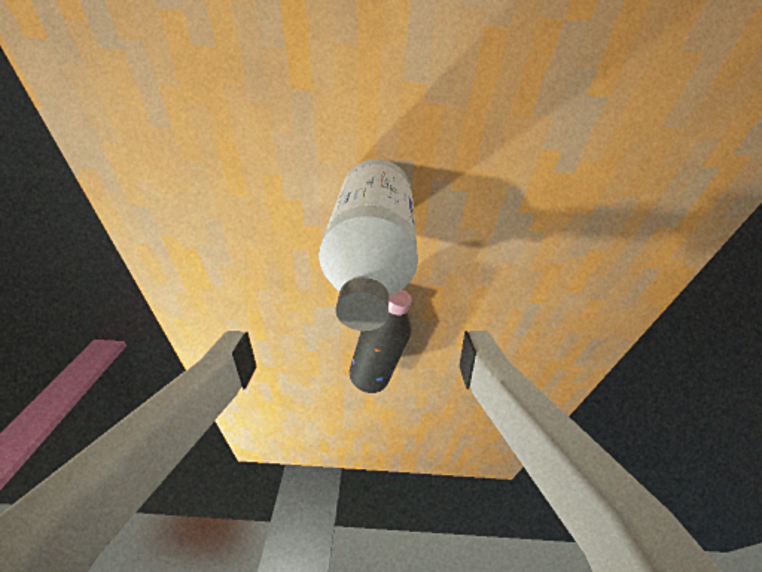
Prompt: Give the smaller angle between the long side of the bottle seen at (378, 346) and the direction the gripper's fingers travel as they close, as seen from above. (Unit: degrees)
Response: 76

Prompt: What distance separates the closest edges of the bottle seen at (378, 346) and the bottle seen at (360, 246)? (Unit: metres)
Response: 0.07

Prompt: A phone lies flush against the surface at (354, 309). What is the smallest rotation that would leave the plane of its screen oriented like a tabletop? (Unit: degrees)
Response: 0

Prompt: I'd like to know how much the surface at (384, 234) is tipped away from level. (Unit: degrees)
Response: 57

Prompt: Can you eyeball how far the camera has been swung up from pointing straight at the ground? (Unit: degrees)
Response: 39

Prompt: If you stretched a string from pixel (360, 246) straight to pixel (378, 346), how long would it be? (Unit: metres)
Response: 0.19

